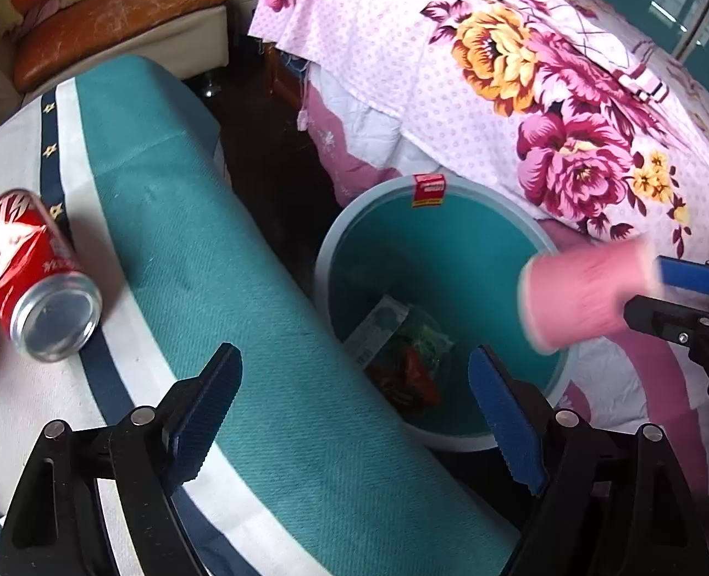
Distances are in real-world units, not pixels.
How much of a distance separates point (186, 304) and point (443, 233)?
27.5 cm

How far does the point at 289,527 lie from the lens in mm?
123

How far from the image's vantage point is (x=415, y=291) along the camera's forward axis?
1.517 ft

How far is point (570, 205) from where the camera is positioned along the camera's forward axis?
10.63 inches

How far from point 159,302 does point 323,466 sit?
4.48 inches

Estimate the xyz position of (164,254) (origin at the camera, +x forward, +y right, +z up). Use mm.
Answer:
(164, -105, 17)

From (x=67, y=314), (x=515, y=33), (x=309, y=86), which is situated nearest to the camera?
(x=67, y=314)

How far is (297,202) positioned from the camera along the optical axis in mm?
843

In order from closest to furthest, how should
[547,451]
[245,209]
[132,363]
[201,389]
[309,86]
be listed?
[547,451] → [201,389] → [132,363] → [245,209] → [309,86]

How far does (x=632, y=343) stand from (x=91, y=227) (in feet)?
1.641

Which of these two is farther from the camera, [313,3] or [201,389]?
[313,3]

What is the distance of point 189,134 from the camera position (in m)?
0.207

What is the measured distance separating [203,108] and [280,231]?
44.0 centimetres

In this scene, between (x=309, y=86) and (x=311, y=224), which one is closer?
(x=309, y=86)

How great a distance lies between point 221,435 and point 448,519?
116 mm

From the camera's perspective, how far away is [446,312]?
1.513 ft

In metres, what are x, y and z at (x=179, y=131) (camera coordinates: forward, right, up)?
(0.206, -0.130, 0.114)

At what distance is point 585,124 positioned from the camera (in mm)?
228

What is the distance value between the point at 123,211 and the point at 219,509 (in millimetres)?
175

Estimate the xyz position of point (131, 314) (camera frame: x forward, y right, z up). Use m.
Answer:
(0.148, -0.116, -0.016)

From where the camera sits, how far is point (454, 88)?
0.304 metres

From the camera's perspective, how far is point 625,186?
22.1cm

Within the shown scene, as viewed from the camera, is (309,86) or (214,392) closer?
(214,392)
